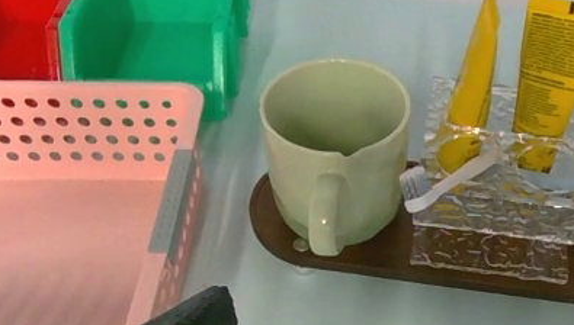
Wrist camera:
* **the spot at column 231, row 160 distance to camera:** 50.4 cm
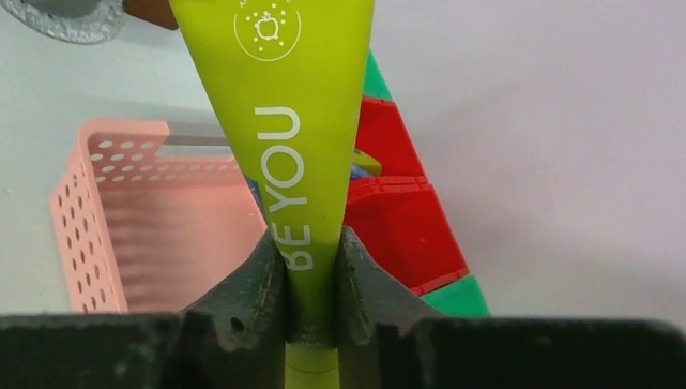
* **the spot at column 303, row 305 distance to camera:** 11.6 cm
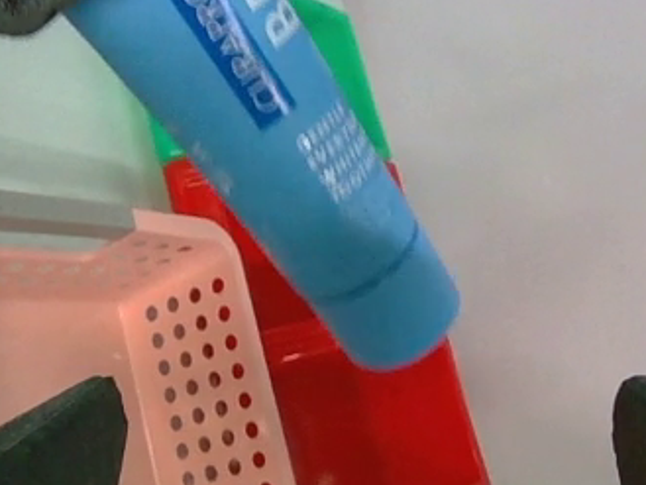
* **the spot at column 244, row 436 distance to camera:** 41.4 cm
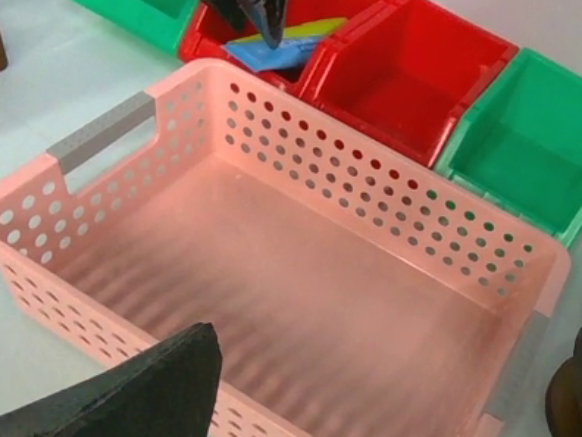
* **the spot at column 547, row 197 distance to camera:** 53.9 cm
